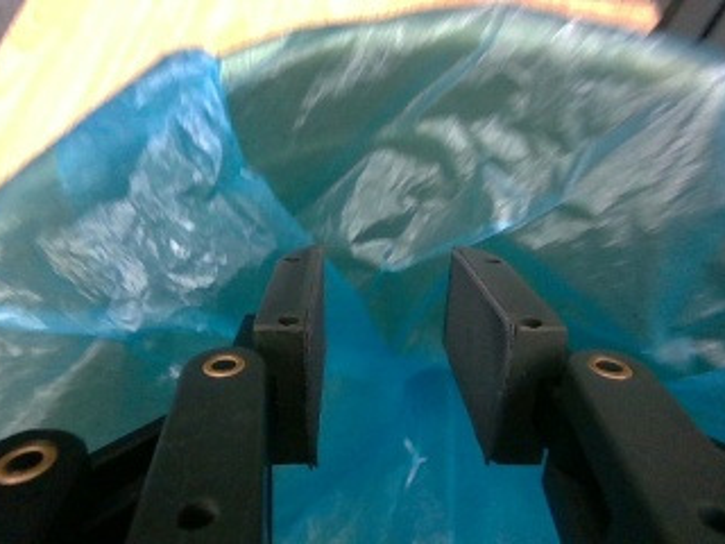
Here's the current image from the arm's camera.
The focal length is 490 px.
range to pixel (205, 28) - 14.7 inches
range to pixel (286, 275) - 3.7 inches
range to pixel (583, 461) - 2.6 inches
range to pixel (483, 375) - 3.4 inches
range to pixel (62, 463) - 2.2 inches
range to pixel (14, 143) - 13.5 inches
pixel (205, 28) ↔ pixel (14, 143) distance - 6.5 inches
